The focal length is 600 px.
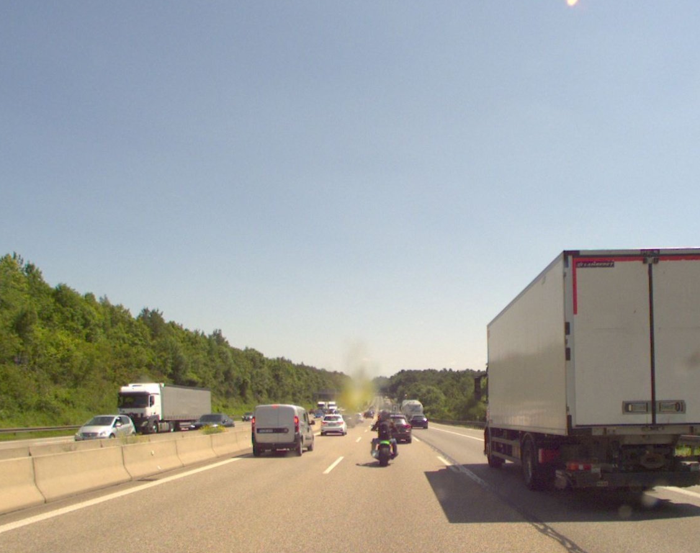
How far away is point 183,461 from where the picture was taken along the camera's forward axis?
17.3 m

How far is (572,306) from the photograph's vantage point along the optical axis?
845 cm

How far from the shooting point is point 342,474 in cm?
1484

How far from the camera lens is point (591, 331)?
27.6 feet

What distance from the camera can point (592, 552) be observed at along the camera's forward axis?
19.5ft

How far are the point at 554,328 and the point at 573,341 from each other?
1041 mm

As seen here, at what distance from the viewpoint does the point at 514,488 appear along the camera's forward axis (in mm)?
11350

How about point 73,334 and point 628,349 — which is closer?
point 628,349

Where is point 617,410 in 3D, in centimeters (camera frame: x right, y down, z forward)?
(381, 184, 813)

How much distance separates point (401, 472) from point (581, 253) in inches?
341

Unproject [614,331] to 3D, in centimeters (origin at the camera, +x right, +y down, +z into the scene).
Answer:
(379, 76, 840)

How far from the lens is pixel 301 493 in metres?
11.0

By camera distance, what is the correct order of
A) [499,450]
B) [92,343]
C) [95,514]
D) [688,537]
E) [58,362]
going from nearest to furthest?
[688,537], [95,514], [499,450], [58,362], [92,343]

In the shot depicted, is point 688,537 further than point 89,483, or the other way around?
point 89,483

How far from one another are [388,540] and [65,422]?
55.4 metres

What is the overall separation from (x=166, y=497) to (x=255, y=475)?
393 cm

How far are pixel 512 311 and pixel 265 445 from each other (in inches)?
429

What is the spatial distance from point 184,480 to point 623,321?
10.4m

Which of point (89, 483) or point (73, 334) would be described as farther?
point (73, 334)

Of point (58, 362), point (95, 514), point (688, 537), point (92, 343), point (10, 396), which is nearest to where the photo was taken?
point (688, 537)

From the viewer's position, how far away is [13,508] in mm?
9447

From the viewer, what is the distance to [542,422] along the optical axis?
32.8 ft

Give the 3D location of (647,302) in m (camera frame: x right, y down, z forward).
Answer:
(4.26, 0.36, 8.46)
